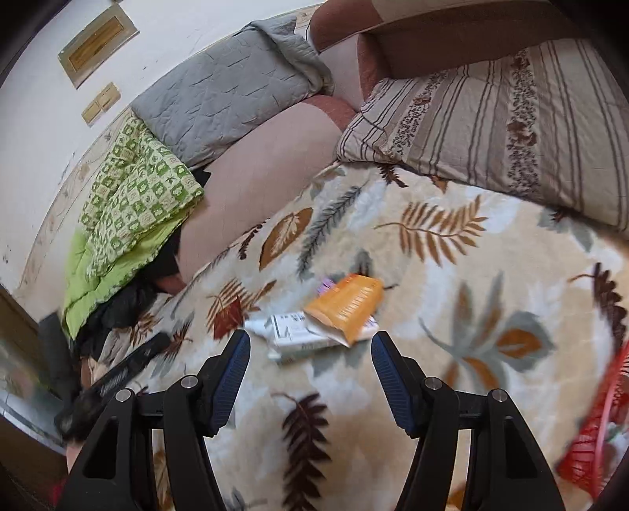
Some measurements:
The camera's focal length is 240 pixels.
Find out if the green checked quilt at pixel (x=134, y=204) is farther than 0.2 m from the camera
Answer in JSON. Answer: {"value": true}
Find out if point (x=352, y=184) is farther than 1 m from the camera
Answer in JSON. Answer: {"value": false}
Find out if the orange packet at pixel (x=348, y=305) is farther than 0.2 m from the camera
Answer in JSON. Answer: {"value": true}
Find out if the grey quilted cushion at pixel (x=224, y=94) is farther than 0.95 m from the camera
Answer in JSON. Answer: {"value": false}
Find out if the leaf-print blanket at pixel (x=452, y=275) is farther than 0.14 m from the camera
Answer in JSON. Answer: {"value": true}
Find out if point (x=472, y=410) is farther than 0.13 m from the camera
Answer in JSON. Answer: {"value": false}
